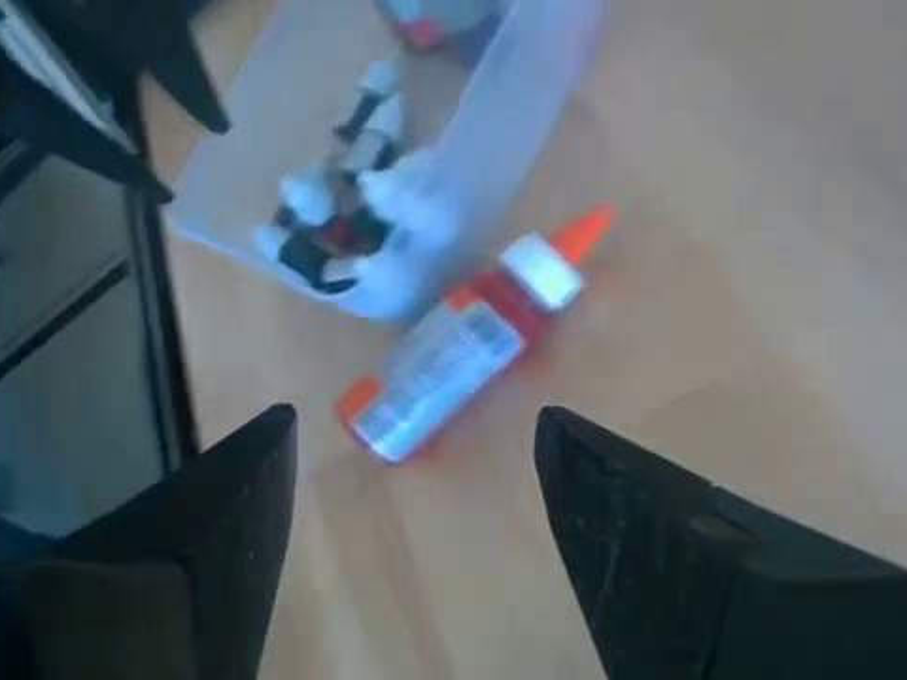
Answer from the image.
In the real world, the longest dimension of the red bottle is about 117 millimetres.
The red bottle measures 30 millimetres across.
